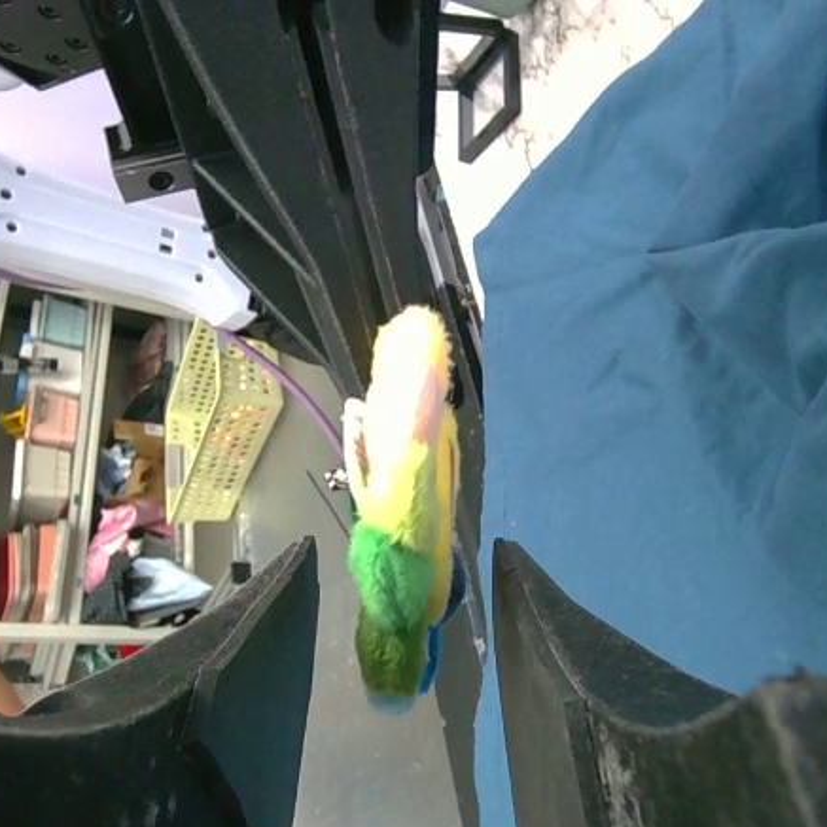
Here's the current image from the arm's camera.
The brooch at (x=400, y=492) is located 0.047m from the end effector's fingertips.
